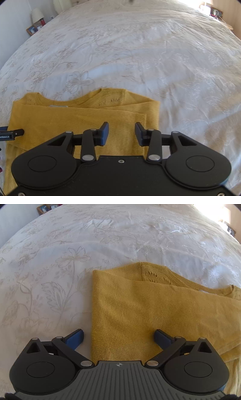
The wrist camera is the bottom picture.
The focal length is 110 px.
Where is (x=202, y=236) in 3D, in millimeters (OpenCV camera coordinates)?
(384, -309, 331)

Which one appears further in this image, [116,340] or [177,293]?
[177,293]

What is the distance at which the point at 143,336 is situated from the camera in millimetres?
133

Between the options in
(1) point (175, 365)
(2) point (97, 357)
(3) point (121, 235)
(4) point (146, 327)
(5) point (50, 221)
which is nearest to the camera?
(1) point (175, 365)

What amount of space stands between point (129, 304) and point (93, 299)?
0.05m

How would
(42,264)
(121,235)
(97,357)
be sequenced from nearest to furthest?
1. (97,357)
2. (42,264)
3. (121,235)

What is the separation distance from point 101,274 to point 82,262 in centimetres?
5.8

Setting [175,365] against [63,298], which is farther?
[63,298]

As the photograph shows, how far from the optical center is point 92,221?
1.047 ft

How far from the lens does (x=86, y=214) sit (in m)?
0.39

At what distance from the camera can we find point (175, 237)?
26.6 cm

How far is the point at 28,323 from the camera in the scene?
5.22 inches

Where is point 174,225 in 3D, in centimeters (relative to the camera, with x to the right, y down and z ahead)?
(23.3, -33.3, 34.3)

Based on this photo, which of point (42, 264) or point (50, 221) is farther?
point (50, 221)

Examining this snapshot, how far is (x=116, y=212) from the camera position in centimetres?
39.8

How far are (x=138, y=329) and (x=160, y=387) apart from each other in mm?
98

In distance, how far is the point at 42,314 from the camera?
143mm

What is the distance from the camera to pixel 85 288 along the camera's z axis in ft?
0.55

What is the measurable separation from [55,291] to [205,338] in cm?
21.1

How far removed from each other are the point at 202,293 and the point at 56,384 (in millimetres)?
238

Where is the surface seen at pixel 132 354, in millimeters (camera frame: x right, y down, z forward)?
(15, 59, 121)

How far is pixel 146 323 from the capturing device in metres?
0.14

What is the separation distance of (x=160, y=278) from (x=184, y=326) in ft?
0.30
